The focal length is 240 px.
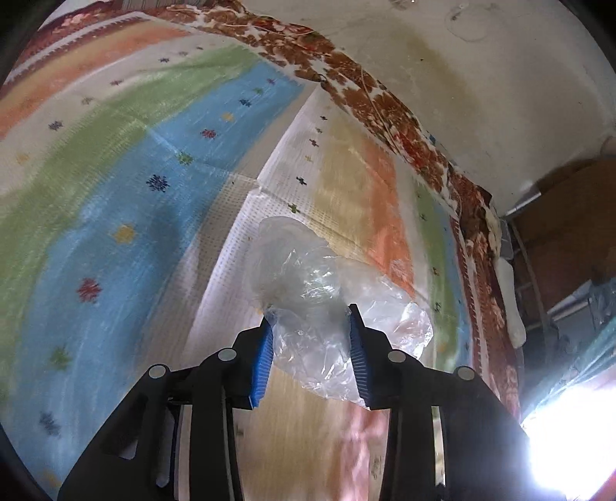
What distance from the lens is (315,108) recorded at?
17.04 inches

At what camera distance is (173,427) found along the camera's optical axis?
48 millimetres

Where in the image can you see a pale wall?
(500, 77)

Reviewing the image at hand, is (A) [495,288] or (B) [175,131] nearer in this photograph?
(B) [175,131]

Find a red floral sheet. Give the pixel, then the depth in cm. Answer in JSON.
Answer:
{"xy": [389, 112], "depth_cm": 70.3}

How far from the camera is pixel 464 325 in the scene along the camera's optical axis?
457 millimetres

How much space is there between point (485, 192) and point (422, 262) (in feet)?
2.926

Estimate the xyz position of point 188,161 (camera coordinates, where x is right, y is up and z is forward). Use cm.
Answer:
(-13.4, 10.2, 21.9)

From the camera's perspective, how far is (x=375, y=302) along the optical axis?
5.72 inches

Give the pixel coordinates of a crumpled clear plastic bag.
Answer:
(308, 285)

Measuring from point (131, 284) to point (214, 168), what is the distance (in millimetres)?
154

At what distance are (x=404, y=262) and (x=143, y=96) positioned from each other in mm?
479

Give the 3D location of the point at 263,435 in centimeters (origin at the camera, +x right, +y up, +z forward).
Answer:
(-3.9, -14.8, 15.1)

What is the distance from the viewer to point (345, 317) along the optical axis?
130mm

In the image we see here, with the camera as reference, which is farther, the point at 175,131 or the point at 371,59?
the point at 371,59

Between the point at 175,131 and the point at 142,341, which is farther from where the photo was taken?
the point at 175,131

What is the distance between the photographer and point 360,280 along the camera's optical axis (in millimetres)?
149

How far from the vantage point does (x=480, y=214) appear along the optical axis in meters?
0.860

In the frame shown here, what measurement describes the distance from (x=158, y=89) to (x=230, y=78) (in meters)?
0.151

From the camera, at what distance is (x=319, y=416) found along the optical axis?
18.8cm
